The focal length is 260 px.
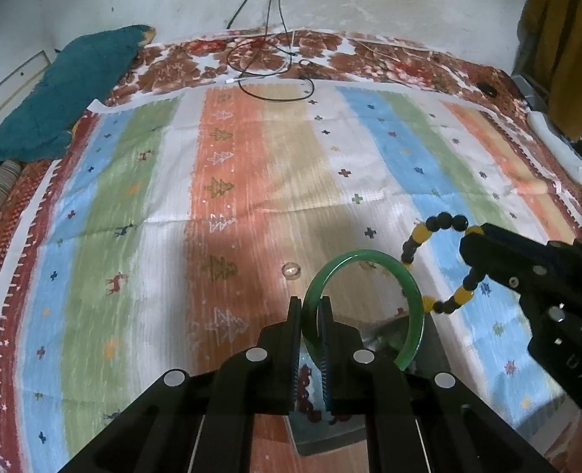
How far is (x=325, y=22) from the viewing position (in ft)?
2.334

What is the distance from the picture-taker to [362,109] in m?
0.525

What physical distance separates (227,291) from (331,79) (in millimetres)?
618

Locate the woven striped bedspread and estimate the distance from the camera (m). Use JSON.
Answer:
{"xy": [142, 199], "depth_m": 0.342}

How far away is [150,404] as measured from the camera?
0.178 feet

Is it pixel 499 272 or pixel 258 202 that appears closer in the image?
pixel 499 272

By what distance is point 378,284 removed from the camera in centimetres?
29.0

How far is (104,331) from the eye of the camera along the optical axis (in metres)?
0.230

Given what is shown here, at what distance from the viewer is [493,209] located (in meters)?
0.378

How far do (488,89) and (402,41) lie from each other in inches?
15.92

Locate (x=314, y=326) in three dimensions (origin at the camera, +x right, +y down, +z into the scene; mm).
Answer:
(10, 39, 109)

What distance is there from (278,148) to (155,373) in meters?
0.368

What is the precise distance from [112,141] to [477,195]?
0.730m

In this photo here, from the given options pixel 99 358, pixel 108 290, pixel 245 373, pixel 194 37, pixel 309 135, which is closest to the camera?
pixel 245 373

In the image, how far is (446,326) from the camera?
25.5 cm

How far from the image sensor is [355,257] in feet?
0.421

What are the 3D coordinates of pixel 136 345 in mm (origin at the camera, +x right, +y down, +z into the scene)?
(-165, 112, 226)

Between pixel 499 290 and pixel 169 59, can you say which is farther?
pixel 169 59

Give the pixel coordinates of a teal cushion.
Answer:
[65,96]
